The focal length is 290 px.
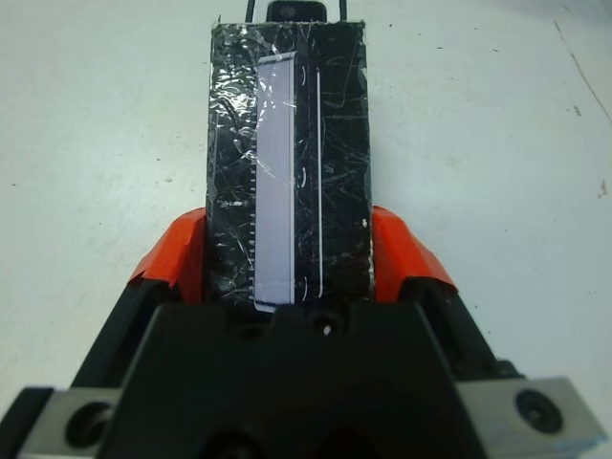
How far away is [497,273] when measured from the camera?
0.417ft

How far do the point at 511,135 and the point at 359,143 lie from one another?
0.107 metres

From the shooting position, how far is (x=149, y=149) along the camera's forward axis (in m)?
0.133

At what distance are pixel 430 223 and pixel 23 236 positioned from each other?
0.174m

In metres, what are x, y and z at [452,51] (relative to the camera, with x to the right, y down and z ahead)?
(0.098, -0.112, 0.169)

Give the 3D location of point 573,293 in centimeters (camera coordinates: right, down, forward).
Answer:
(12.9, 2.4, 12.7)

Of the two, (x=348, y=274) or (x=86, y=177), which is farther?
(x=86, y=177)

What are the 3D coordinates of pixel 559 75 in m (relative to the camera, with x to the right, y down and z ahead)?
(0.167, -0.102, 0.170)

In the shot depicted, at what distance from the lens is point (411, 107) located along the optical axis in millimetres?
153

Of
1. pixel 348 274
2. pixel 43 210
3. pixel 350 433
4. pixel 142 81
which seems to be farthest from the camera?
pixel 142 81

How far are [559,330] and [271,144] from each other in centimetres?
14.4

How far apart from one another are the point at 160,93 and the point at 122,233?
74 millimetres

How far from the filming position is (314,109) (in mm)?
106

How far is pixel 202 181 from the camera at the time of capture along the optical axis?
130mm

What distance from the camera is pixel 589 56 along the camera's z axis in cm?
17.8

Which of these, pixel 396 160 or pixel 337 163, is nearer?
pixel 337 163

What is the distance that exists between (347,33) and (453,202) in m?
0.087

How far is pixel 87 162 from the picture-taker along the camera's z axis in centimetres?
12.8

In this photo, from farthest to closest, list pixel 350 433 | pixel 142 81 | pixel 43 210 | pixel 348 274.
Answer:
pixel 142 81, pixel 43 210, pixel 348 274, pixel 350 433

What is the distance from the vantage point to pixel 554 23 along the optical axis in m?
0.186

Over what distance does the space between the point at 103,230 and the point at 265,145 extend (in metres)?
0.076

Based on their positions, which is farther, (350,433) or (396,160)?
(396,160)

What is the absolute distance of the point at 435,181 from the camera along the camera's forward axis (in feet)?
0.459
